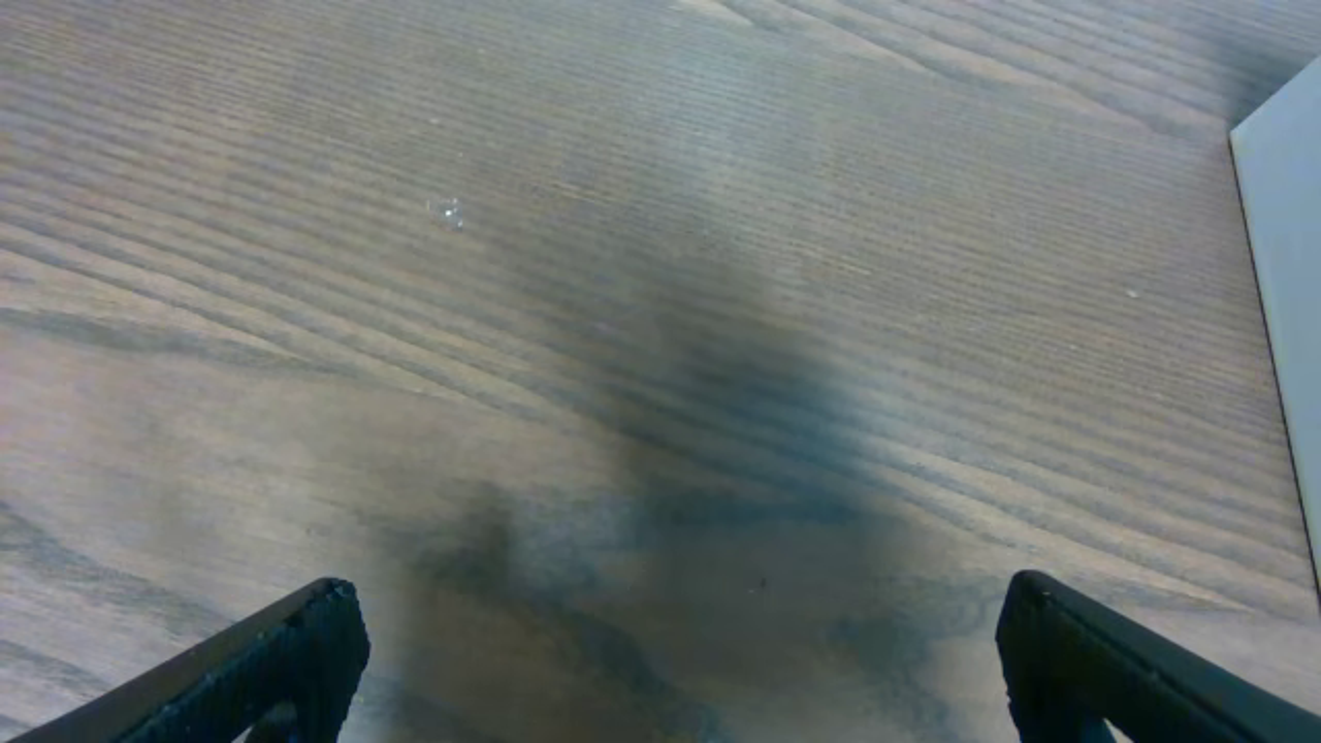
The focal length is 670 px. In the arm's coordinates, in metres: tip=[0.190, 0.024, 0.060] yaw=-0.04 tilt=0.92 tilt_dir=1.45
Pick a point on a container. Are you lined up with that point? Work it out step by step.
Container: at (1291, 248)
Where the gripper would land, going straight down: (625, 648)
Error right in the image ≈ 0.214 m
Error up in the image ≈ 0.126 m
Image right, in the arm's axes = (cos(yaw), sin(yaw)) = (cos(-0.04), sin(-0.04)) = (0.999, -0.040)
Image up, in the arm's axes = (-sin(yaw), cos(yaw)) = (0.040, 0.999)
Move = error right × image right + error up × image up = 0.214 × (0.999, -0.040) + 0.126 × (0.040, 0.999) = (0.219, 0.117) m
Target = tip + move = (0.190, 0.024) + (0.219, 0.117) = (0.409, 0.141) m
Length of the move = √(0.219² + 0.117²) = 0.248 m
Lined up (within 0.02 m)? 0.248 ≥ 0.02, so no
